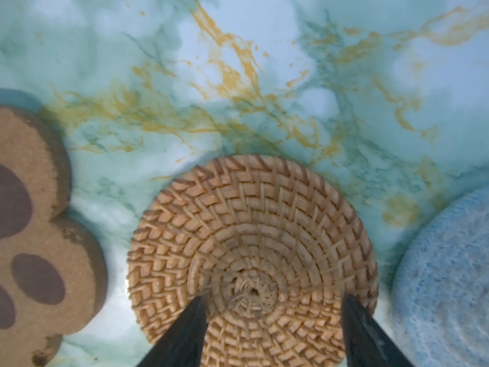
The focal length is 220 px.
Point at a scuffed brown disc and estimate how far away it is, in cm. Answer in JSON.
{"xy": [249, 234], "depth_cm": 9.1}
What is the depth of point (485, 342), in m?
0.097
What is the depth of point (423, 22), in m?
0.080
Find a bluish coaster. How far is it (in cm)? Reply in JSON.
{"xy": [485, 283], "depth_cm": 9.2}
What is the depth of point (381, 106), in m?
0.086
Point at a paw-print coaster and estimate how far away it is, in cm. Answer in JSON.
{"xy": [21, 279], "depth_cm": 9.5}
